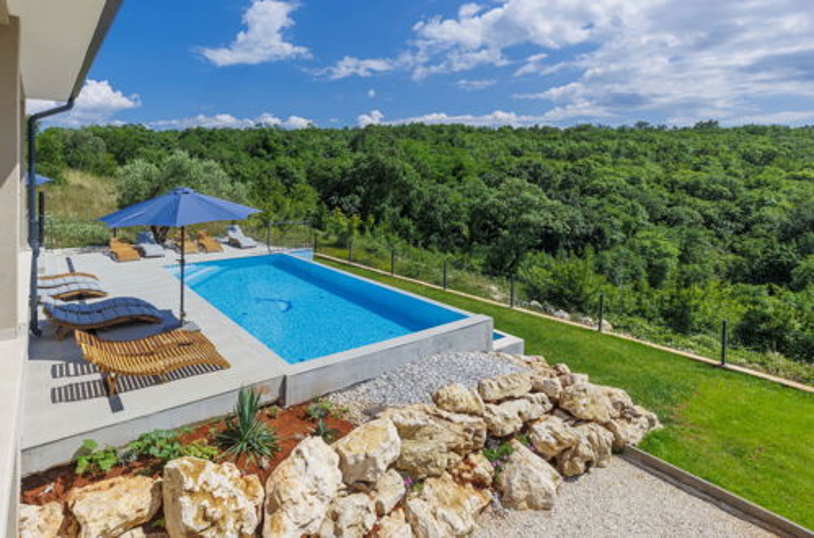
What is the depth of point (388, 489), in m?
4.059
